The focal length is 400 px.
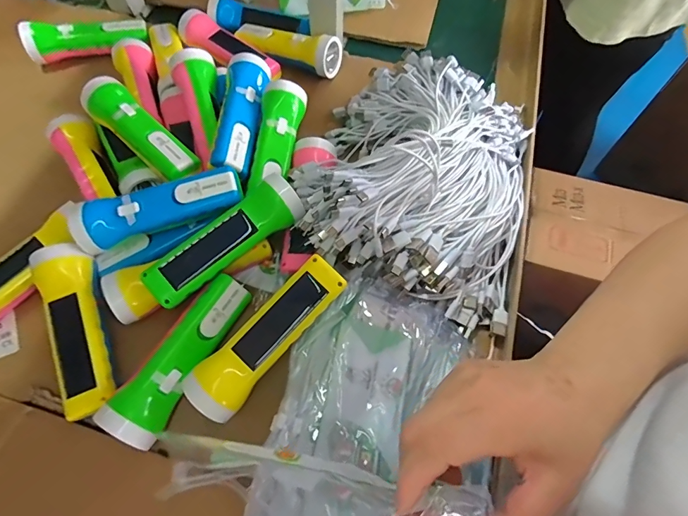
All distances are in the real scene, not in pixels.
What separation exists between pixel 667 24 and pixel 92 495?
112.2cm

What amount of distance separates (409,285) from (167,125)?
0.359 metres

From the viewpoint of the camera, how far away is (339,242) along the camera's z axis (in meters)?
0.369

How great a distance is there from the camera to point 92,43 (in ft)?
1.867

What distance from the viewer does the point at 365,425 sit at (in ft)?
1.120

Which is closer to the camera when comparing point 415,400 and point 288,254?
point 415,400

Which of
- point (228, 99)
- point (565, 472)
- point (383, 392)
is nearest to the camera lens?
point (565, 472)

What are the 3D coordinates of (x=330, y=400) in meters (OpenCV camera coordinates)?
(-0.011, 0.121, 0.336)

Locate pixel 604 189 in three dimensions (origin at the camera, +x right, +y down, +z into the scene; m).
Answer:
(0.636, -0.168, 0.970)

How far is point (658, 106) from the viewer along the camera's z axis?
118.8 centimetres

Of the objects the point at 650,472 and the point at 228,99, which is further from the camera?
the point at 228,99

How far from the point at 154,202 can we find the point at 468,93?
14.25 inches

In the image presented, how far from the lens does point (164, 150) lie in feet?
1.417

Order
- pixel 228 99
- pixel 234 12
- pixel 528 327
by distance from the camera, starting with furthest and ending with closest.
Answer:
pixel 234 12 > pixel 528 327 > pixel 228 99

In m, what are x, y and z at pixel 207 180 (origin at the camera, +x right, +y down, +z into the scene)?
(-0.134, -0.077, 0.390)

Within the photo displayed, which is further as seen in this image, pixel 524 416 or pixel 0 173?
pixel 0 173

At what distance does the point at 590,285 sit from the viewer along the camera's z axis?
87.0cm

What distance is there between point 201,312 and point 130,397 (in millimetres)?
90

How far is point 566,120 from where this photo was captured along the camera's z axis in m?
0.993

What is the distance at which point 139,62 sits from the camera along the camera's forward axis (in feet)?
1.755

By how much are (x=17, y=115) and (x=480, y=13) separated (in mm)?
762

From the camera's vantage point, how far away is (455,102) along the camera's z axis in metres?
0.457

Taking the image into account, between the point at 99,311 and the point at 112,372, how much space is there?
6.2 centimetres
